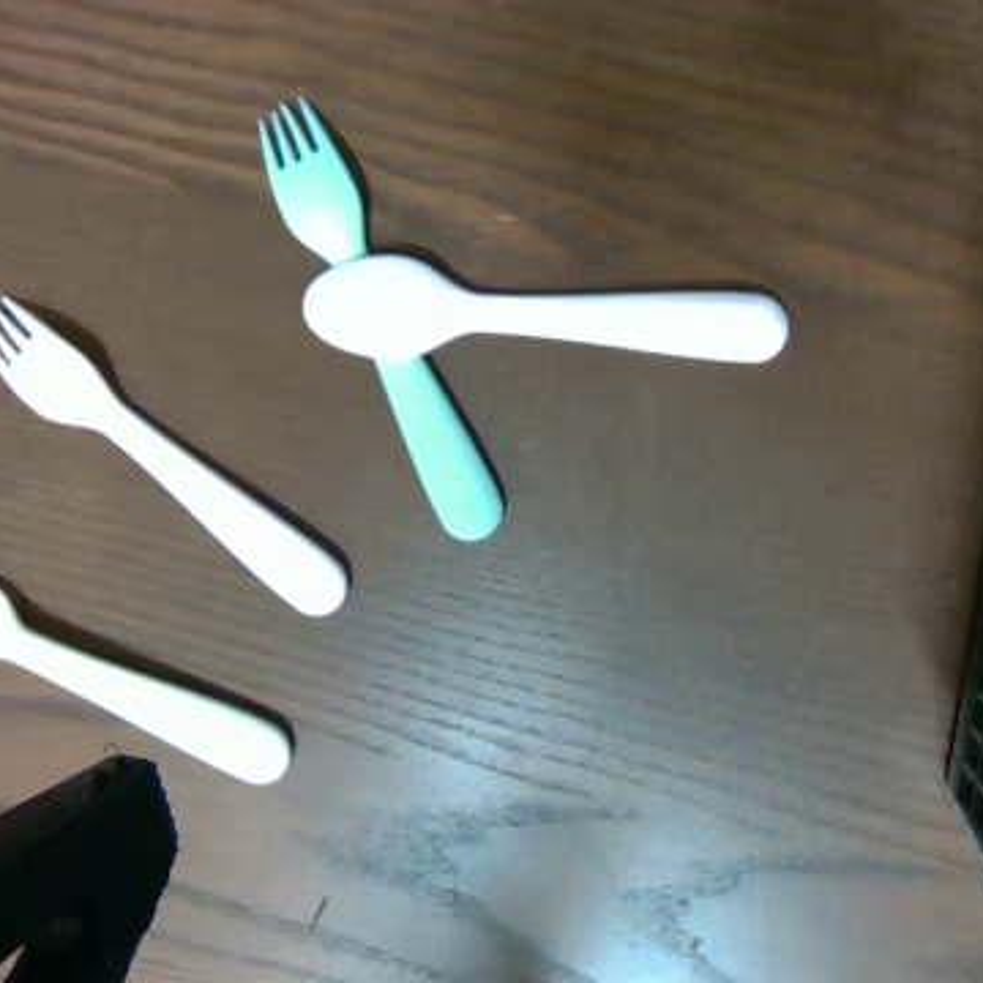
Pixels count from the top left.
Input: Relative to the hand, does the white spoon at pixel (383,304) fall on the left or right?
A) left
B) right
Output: A
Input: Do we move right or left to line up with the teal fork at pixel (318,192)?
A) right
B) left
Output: B
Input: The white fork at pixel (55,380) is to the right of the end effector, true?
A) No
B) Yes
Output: A
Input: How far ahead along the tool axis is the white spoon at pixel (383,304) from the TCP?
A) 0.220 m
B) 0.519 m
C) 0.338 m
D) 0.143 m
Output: A
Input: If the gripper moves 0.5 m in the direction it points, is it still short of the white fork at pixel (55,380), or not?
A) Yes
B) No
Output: B
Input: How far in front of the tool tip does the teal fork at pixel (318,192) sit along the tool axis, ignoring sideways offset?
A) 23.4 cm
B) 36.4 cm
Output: A
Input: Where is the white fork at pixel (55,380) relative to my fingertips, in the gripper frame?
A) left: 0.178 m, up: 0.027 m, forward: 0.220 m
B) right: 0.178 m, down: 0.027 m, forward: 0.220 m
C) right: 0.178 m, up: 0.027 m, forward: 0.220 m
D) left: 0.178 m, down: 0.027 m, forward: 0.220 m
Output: D
